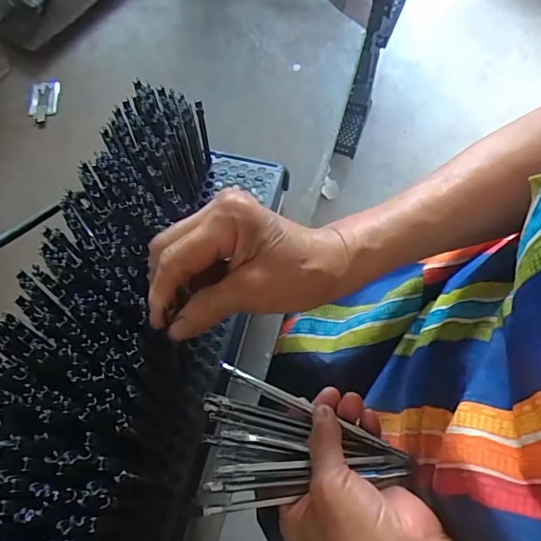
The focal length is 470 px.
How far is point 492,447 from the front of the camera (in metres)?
0.247

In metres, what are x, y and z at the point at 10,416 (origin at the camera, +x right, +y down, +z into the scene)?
(-0.144, 0.081, 0.261)

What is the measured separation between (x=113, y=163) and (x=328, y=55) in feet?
1.295

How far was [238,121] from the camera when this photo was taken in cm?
58.6

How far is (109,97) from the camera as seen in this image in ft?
1.943

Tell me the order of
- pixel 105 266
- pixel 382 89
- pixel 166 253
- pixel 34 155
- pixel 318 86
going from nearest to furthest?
pixel 166 253 < pixel 105 266 < pixel 34 155 < pixel 318 86 < pixel 382 89

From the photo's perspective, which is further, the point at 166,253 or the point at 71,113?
the point at 71,113

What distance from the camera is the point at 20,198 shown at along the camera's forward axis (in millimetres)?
517

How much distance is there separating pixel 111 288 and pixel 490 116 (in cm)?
137.6

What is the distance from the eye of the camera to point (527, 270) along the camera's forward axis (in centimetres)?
22.0

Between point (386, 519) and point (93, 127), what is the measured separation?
51.6 centimetres

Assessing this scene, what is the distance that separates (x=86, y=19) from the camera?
0.649 meters

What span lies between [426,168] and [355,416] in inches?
42.66

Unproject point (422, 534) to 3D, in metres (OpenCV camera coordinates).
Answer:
(0.085, 0.148, 0.264)

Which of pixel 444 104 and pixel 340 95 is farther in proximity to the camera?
pixel 444 104

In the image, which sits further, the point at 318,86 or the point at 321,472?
the point at 318,86

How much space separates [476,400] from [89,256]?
253 millimetres

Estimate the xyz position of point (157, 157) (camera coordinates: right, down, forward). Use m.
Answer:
(-0.086, -0.086, 0.358)

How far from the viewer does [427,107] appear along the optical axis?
1.361 metres

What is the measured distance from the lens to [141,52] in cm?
62.1

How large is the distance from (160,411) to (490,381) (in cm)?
21.5

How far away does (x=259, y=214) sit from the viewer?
25.8 centimetres

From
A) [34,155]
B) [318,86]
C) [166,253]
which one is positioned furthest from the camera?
[318,86]
